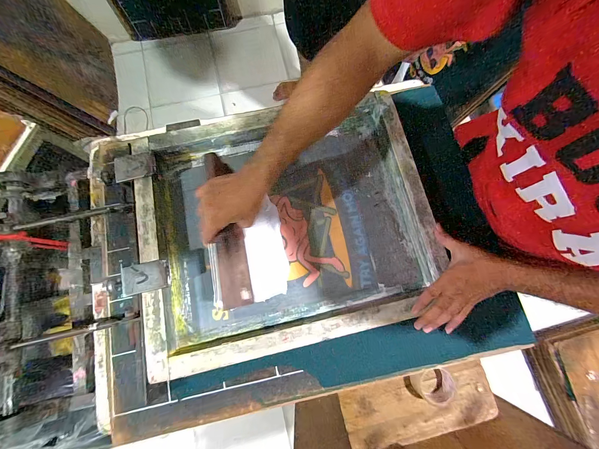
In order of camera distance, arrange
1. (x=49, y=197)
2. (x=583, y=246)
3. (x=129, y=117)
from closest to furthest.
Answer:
(x=583, y=246) → (x=49, y=197) → (x=129, y=117)

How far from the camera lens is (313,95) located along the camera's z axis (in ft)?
1.067

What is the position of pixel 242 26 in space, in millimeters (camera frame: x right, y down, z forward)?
(-346, -1194, 1528)

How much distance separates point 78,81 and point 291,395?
1702mm

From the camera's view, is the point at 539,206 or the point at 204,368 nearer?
the point at 539,206

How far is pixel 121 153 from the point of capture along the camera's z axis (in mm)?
569

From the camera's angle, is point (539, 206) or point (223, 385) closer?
point (539, 206)

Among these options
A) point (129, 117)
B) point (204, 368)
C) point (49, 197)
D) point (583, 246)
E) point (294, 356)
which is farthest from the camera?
point (129, 117)

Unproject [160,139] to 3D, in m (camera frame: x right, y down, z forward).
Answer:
(-0.294, -0.181, 0.536)

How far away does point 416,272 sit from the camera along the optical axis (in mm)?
508

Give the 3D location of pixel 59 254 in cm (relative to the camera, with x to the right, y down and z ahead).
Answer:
(-52.5, 6.6, 55.4)

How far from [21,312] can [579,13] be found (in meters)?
0.863

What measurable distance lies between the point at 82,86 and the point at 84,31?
13.88 inches

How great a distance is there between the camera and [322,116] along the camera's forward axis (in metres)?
0.343

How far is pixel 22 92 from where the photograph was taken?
3.433 ft

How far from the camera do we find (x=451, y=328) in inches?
18.23

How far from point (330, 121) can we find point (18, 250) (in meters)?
0.660

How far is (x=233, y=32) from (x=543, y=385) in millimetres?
2412

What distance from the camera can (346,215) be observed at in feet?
1.760

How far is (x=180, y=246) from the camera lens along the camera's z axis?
52.7 cm

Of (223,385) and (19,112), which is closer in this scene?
(223,385)

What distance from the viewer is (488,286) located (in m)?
0.417

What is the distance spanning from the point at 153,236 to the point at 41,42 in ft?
4.533
